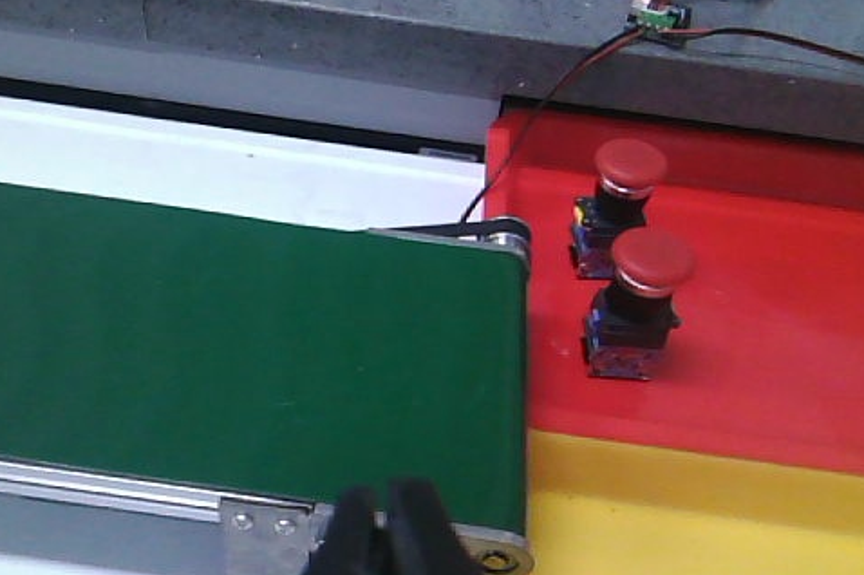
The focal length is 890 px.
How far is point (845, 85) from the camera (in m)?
0.503
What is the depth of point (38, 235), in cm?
40.2
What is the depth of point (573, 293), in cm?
50.3
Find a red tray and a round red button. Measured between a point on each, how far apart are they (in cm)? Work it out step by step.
Red tray: at (814, 355), depth ~ 48.2 cm
Round red button: at (626, 161), depth ~ 46.6 cm
Offset in the image plane ~ 14.6 cm
Depth offset = 48.2 - 46.6 = 1.6 cm
Straight-line distance = sqrt(offset in the image plane**2 + depth offset**2) = sqrt(14.6**2 + 1.6**2) = 14.7 cm
